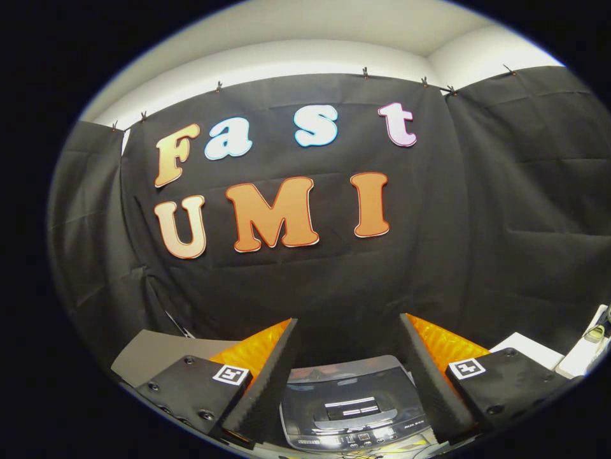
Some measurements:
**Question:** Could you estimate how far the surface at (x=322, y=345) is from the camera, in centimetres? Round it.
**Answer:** 100cm

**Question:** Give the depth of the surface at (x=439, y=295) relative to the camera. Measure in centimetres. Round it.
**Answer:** 90cm

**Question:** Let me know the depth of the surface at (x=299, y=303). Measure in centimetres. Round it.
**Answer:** 96cm

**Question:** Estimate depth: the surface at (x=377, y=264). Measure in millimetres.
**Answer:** 924mm

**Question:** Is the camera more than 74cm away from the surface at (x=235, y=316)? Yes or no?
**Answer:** yes

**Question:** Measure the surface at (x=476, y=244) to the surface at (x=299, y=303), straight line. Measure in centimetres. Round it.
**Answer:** 99cm

